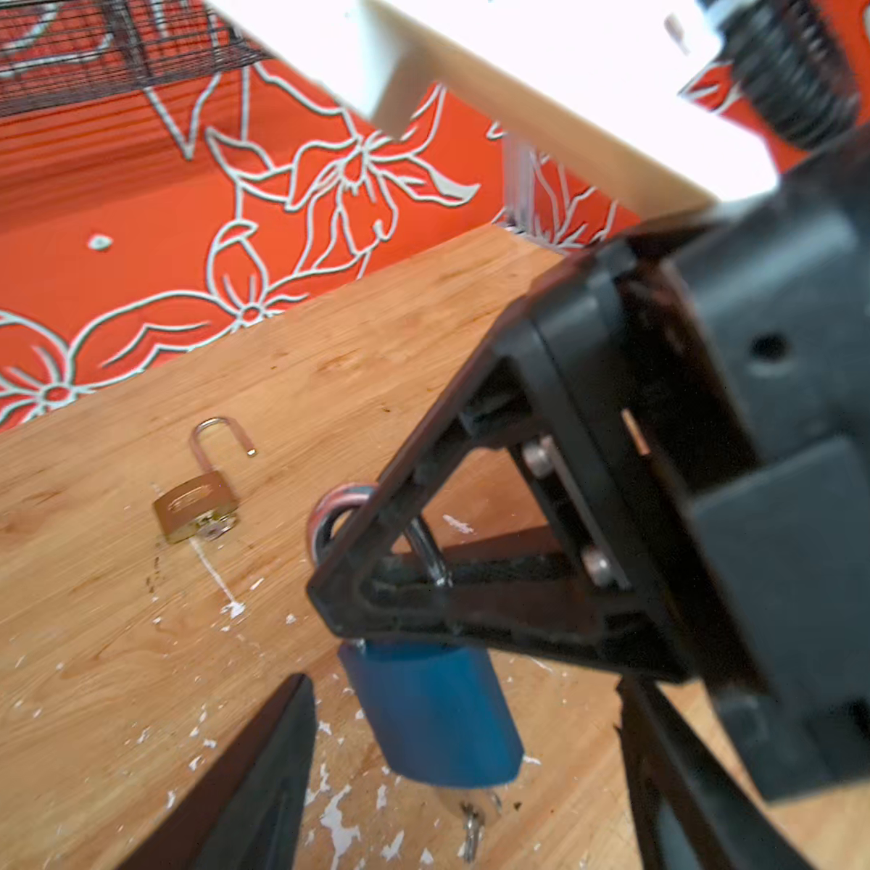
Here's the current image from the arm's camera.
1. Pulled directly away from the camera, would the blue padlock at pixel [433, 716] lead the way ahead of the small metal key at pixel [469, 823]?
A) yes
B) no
B
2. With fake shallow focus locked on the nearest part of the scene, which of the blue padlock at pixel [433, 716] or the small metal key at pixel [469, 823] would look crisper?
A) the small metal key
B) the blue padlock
B
